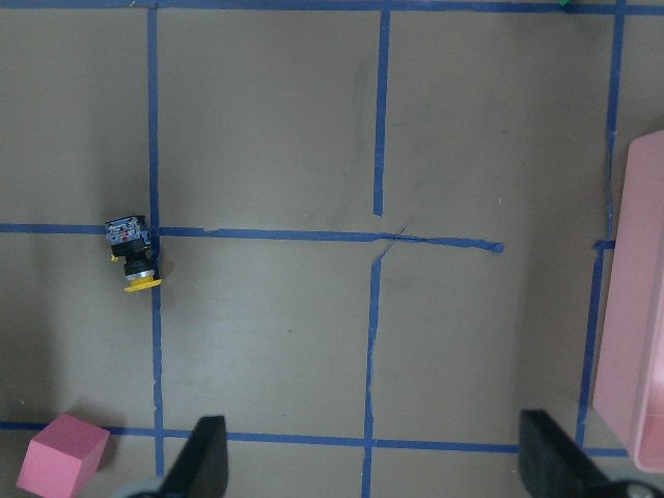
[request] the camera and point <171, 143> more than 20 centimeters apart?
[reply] Yes.
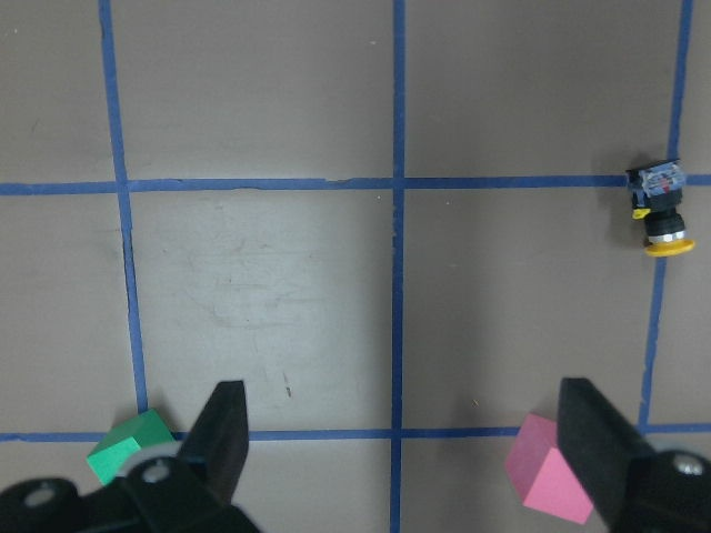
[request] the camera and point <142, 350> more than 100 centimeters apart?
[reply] No.
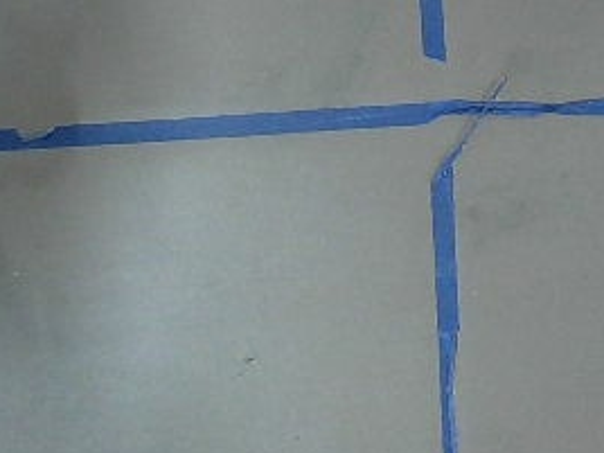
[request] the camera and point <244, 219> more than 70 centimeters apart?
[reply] No.
